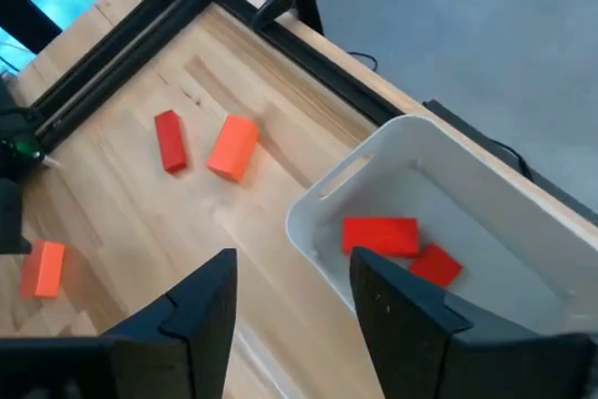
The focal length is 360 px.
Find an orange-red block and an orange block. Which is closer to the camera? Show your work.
Orange-red block: pixel (385, 234), depth ≈ 29.6 cm
Orange block: pixel (236, 142), depth ≈ 37.3 cm
Compare the depths: 29.6 < 37.3
Answer: orange-red block
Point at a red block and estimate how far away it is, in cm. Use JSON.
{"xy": [435, 266], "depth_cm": 29.1}
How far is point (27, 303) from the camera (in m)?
0.419
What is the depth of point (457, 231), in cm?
31.0
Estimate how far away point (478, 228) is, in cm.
30.5
